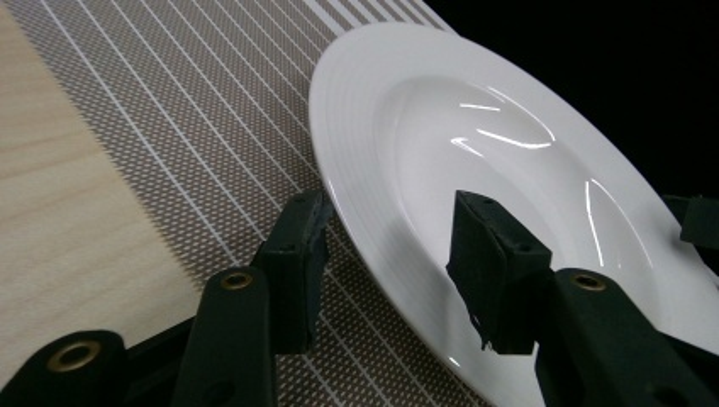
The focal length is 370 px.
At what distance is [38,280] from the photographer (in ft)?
0.309

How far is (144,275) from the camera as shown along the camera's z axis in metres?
0.106

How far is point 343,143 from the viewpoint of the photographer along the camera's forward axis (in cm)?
11.9

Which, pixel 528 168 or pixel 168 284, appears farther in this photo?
pixel 528 168

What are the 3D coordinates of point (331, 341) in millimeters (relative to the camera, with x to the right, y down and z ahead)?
(-9, 44, 117)

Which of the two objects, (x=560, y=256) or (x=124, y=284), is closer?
(x=124, y=284)

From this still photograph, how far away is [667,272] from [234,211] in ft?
0.679

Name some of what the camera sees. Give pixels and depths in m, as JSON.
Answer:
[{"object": "placemat", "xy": [170, 102], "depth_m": 0.143}, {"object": "plate", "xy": [509, 153], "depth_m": 0.215}]

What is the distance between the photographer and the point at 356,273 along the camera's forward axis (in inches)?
5.35

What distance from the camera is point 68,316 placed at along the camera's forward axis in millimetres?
93

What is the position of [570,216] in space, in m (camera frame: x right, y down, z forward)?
(0.119, 0.007, 0.206)

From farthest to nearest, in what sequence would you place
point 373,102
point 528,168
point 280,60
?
1. point 528,168
2. point 280,60
3. point 373,102

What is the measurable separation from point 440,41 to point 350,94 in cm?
9.3

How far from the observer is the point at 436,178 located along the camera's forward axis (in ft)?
0.601

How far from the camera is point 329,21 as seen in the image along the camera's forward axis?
236 mm

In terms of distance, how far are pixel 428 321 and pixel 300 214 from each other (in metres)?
0.038

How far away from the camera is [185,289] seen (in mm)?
109

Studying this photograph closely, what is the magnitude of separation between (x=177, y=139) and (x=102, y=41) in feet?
0.182
